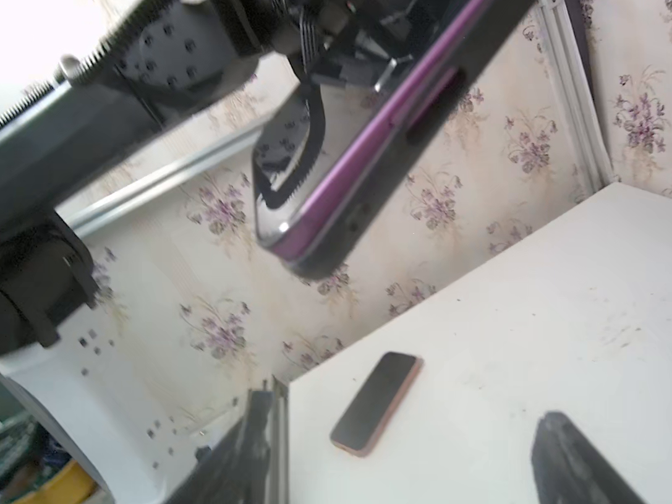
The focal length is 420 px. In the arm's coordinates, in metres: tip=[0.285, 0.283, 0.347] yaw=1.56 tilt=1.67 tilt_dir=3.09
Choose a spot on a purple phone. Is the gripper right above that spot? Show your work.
Purple phone: at (375, 134)
Spot straight below the gripper: below the picture
Error right in the picture: about 0.021 m
Error up in the picture: about 0.014 m
Picture right, in the arm's axes = (cos(yaw), sin(yaw)) = (cos(1.56), sin(1.56)) = (0.011, 1.000)
Picture up, in the arm's axes = (-sin(yaw), cos(yaw)) = (-1.000, 0.011)
Move = error right * picture right + error up * picture up = 0.021 * (0.011, 1.000) + 0.014 * (-1.000, 0.011) = (-0.014, 0.021) m
New position = tip + move = (0.285, 0.283) + (-0.014, 0.021) = (0.271, 0.304) m
Length of the move = sqrt((-0.014)^2 + 0.021^2) = 0.025 m
Lined up (within 0.02 m)? 0.025 >= 0.02, so no
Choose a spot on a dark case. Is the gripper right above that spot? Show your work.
Dark case: at (443, 97)
Spot straight below the gripper: below the picture
Error right in the picture: about 0.037 m
Error up in the picture: about 0.017 m
Picture right, in the arm's axes = (cos(yaw), sin(yaw)) = (cos(1.56), sin(1.56)) = (0.011, 1.000)
Picture up, in the arm's axes = (-sin(yaw), cos(yaw)) = (-1.000, 0.011)
Move = error right * picture right + error up * picture up = 0.037 * (0.011, 1.000) + 0.017 * (-1.000, 0.011) = (-0.017, 0.037) m
New position = tip + move = (0.285, 0.283) + (-0.017, 0.037) = (0.268, 0.320) m
Length of the move = sqrt((-0.017)^2 + 0.037^2) = 0.041 m
Lined up (within 0.02 m)? 0.041 >= 0.02, so no
